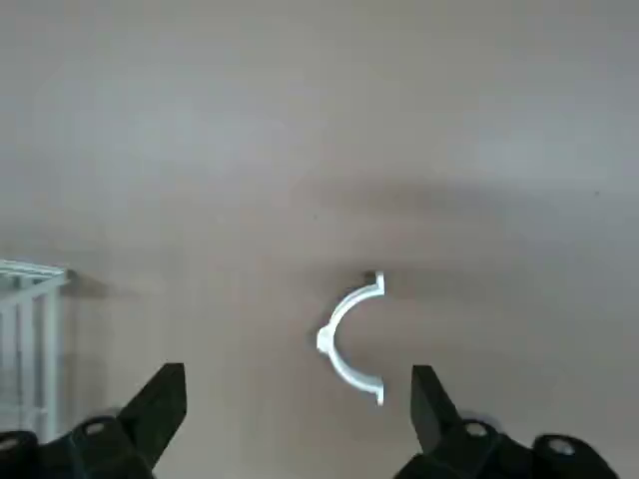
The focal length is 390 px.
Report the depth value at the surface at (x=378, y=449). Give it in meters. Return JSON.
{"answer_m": 0.455}
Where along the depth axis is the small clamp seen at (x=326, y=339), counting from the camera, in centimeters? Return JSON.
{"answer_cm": 42.5}
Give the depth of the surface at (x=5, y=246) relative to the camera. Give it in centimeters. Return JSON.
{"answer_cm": 41.0}
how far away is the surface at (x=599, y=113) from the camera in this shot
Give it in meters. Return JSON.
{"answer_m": 0.383}
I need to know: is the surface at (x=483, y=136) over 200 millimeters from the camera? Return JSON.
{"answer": true}
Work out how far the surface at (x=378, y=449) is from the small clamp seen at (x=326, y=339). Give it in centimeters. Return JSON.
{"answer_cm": 15.4}
